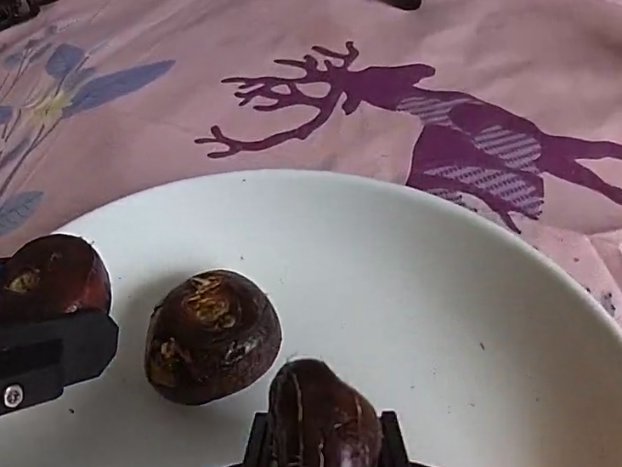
the chestnut at (215,334) breadth: 4.3 cm
